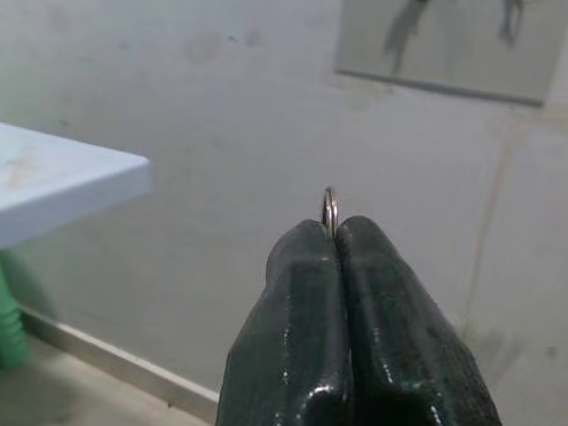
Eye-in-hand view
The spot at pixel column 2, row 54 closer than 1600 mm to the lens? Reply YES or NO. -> YES
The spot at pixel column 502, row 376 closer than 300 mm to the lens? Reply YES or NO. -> NO
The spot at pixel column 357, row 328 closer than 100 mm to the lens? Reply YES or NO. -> YES
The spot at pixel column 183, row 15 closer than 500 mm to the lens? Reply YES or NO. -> NO
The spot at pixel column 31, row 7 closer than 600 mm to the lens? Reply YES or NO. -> NO
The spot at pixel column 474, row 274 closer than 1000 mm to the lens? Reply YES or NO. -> YES
